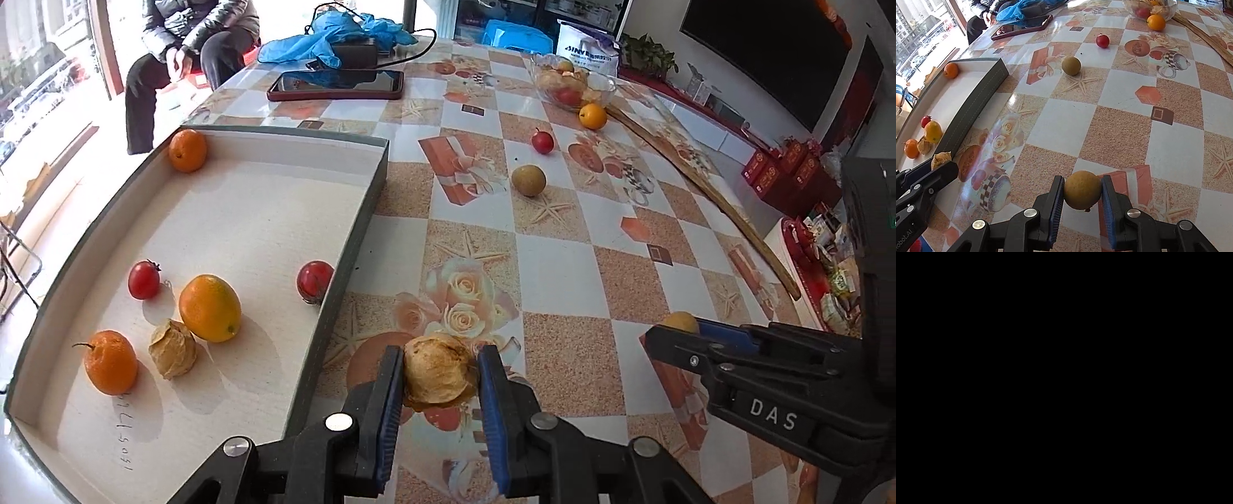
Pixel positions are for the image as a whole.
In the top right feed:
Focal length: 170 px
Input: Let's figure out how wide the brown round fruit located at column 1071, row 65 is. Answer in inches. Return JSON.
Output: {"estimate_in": 1.0}
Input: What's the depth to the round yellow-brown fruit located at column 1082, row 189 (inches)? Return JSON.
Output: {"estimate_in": 4.0}
